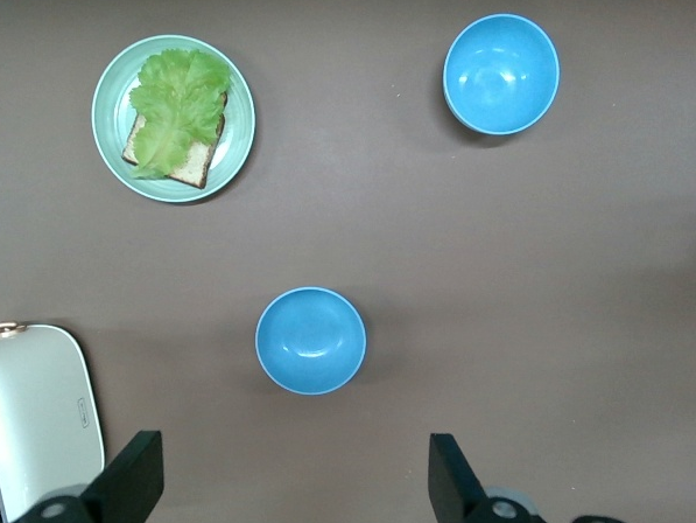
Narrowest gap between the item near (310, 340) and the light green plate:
15.3 cm
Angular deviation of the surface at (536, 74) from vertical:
41°
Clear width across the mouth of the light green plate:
18.7 cm
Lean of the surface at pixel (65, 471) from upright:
1°
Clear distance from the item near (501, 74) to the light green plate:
22.7 cm
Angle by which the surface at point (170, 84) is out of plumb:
78°
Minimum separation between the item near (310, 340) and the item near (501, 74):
25.9 cm
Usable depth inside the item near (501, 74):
3.8 cm
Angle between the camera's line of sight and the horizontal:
84°
